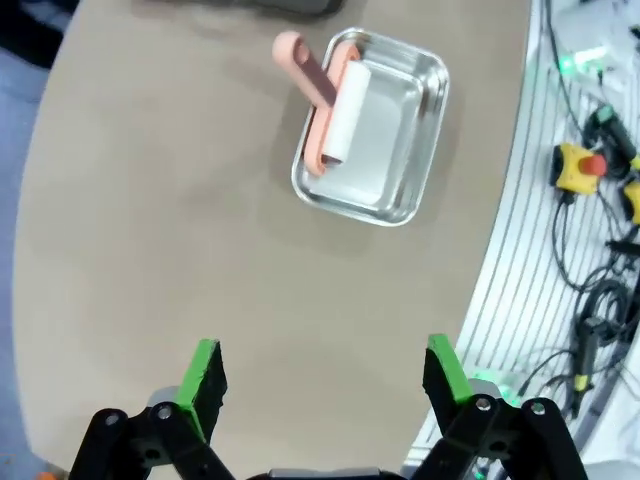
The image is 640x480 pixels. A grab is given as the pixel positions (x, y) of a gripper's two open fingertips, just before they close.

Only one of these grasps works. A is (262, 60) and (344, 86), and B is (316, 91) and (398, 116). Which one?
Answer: A

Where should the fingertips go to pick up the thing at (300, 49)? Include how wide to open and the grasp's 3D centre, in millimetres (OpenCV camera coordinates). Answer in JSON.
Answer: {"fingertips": [[268, 62], [383, 97]], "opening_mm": 90, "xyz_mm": [5, -124, 251]}

